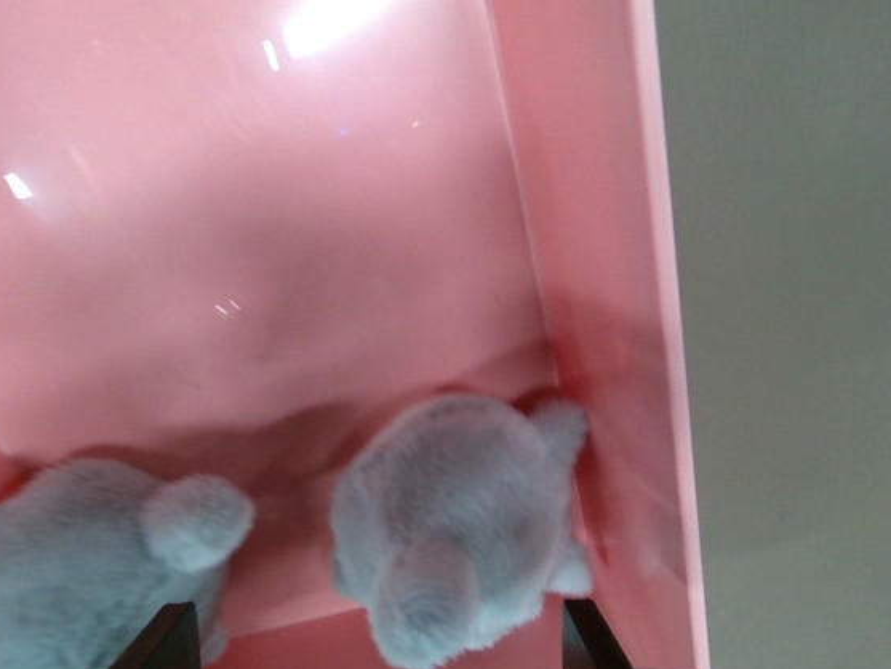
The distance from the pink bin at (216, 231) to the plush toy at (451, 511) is 0.124m.
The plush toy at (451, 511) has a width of 0.085m.
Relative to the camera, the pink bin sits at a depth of 0.213m.
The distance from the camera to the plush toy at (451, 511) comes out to 0.195m.
